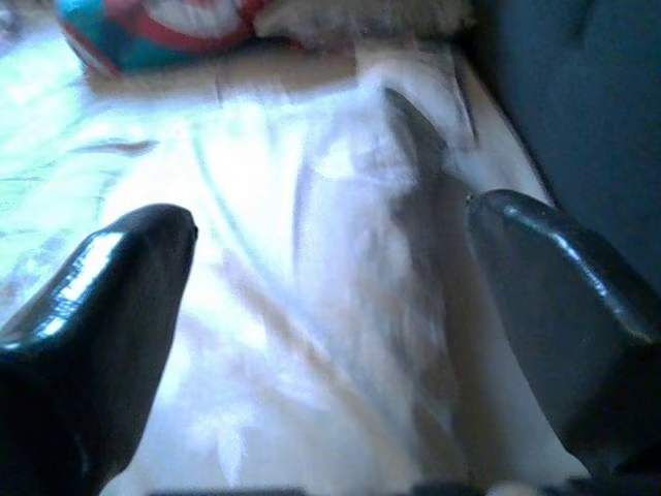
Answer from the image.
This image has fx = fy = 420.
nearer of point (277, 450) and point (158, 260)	point (158, 260)
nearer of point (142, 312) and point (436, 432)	point (142, 312)
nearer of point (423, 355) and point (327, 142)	point (423, 355)
